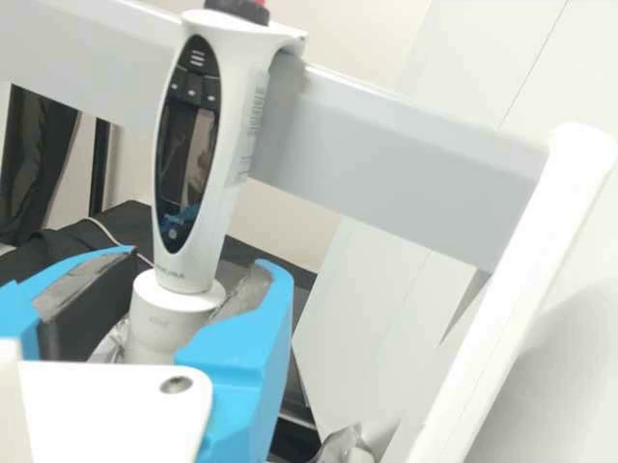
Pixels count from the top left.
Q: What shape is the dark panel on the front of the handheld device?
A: It is a long, narrow oval.
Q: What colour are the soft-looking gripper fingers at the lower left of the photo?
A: They are bright blue, with grey and black inner pads.
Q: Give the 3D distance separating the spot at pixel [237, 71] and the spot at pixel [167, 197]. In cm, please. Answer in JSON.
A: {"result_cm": 4.9}
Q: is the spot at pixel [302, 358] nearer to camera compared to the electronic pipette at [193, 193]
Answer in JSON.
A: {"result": false}
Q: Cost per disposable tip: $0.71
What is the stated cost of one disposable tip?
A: One disposable tip costs $0.71.
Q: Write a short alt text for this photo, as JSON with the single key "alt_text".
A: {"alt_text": "A white electronic pipette resting against a pale rail, with a robot gripper reaching towards it"}
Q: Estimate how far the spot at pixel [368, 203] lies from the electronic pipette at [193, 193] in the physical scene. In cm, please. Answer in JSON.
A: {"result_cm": 6.9}
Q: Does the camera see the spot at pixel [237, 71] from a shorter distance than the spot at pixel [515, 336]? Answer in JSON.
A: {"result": true}
